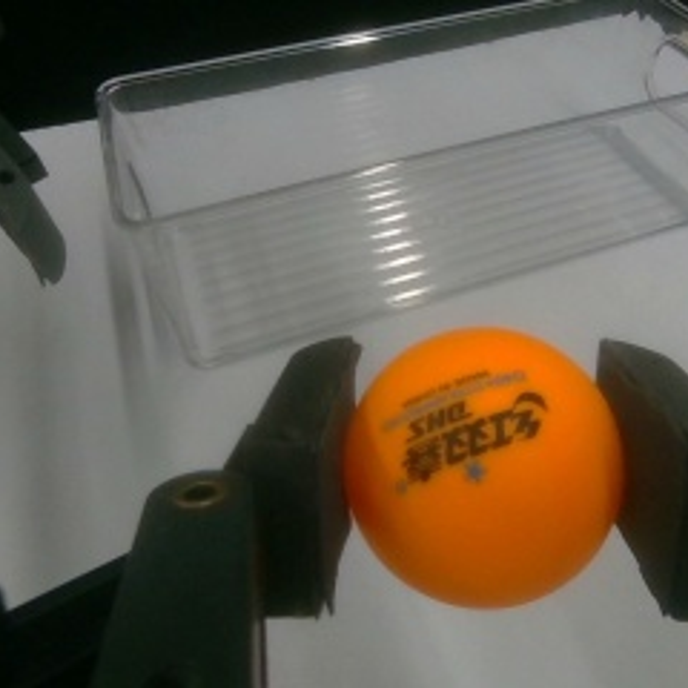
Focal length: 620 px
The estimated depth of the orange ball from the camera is 6 centimetres.
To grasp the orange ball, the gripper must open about 3 centimetres.
